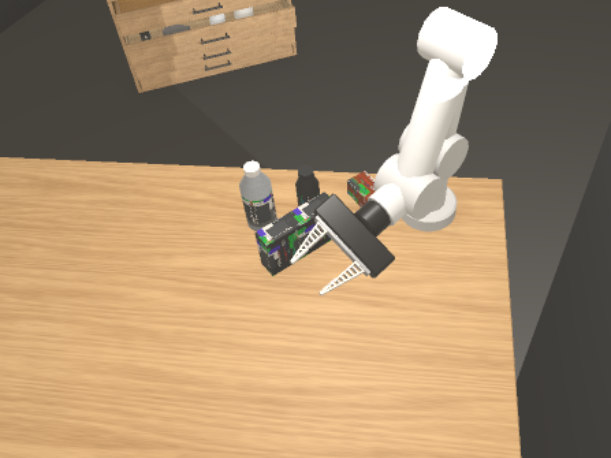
- what depth is the bottle at (257, 197) at
Roughly is fine.
- Roughly 1.20 meters
- Depth to the box at (289, 235), please. Roughly is fine.
- Roughly 1.15 meters
- depth of the spot at pixel (300, 183)
Roughly is fine.
- Roughly 1.21 meters
- how far away is the bottle at (257, 197) from the box at (289, 235)
Roughly is fine.
- Roughly 0.10 meters
- From the camera's point of view, which is nearer: the spot at pixel (539, 362) or the spot at pixel (449, 174)?
- The spot at pixel (449, 174)
